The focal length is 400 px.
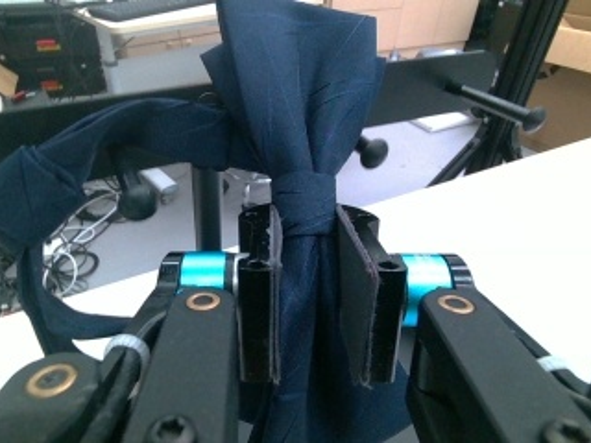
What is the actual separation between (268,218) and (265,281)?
0.065 ft

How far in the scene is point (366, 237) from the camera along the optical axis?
0.288 feet

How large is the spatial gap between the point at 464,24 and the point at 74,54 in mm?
2914

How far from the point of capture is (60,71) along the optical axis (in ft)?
7.314

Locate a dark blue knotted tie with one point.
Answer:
(300,83)

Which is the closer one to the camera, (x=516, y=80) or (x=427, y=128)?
(x=516, y=80)

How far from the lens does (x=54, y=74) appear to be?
2.228 m

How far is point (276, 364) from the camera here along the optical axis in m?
0.081

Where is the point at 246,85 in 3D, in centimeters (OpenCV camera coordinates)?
(-1.1, -3.1, 9.0)

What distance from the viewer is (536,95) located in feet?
6.349

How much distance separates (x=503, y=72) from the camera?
1283 millimetres

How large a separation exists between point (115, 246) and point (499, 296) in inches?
49.43

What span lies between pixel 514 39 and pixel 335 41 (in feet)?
4.505

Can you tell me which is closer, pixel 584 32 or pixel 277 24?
pixel 277 24

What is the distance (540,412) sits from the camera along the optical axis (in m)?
0.048

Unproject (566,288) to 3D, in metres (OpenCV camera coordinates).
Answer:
(0.217, 0.054, 0.338)

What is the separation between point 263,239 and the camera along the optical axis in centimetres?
8.5

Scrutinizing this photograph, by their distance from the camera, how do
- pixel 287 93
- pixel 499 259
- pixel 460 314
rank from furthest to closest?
1. pixel 499 259
2. pixel 287 93
3. pixel 460 314
